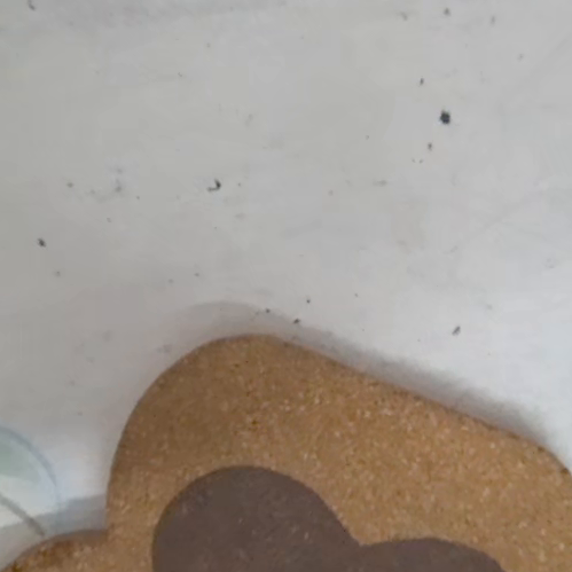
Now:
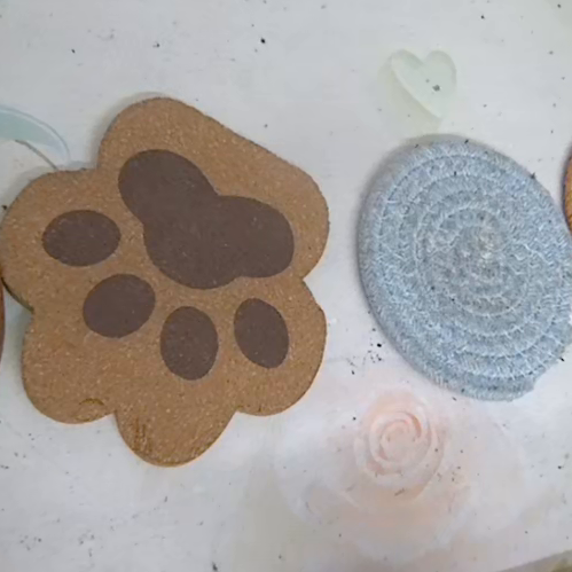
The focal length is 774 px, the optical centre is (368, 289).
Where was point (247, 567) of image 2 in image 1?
out of view
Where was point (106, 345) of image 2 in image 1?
out of view
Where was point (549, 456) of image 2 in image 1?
out of view
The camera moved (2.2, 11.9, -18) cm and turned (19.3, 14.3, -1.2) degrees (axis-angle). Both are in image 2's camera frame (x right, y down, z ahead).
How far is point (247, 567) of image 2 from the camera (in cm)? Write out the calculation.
In image 1: out of view, so can't triangulate
Estimated depth ~ 26.2 cm
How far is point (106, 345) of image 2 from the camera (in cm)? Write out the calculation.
In image 1: out of view, so can't triangulate
Estimated depth ~ 26.0 cm
